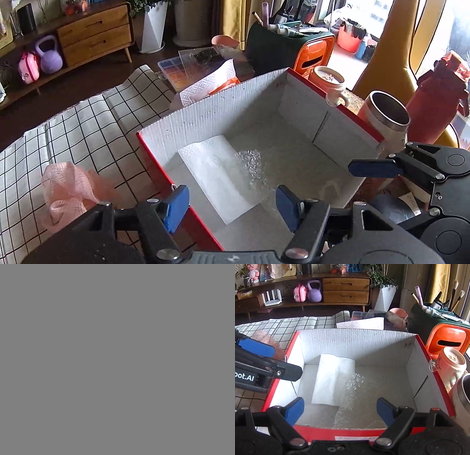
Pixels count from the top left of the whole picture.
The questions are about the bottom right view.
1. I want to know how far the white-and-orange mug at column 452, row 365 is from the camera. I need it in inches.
11.1
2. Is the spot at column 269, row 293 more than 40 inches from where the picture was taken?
Yep.
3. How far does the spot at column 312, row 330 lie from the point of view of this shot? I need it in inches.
11.7
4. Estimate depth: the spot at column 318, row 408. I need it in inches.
10.6
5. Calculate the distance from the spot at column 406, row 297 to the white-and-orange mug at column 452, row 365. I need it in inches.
55.4
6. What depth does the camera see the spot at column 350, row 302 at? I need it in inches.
59.6
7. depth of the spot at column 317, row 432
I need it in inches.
5.8
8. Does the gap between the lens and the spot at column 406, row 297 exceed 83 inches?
Nope.
